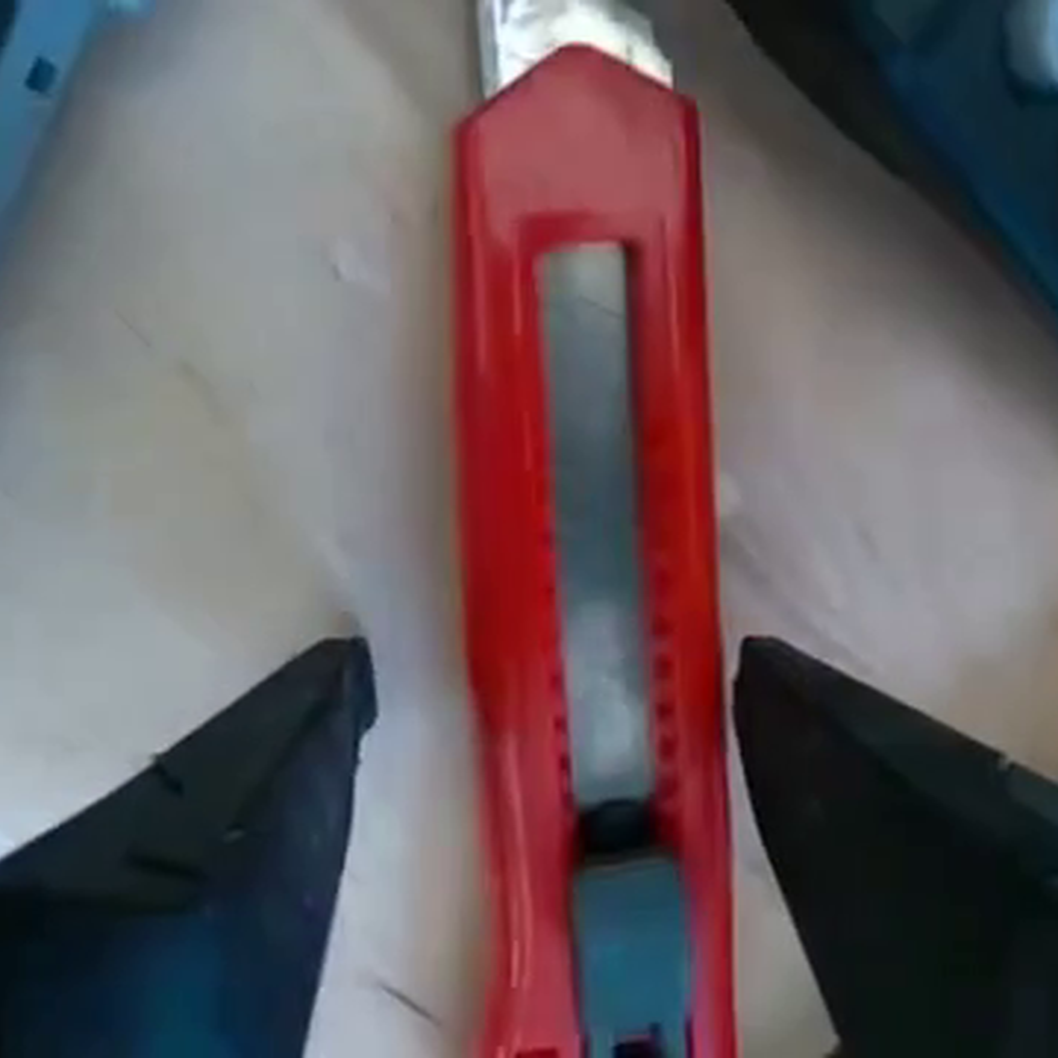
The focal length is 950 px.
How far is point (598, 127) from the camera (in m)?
0.092
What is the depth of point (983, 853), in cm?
6.7
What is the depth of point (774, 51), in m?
0.097
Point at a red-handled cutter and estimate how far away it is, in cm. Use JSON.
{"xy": [586, 436], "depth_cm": 9.9}
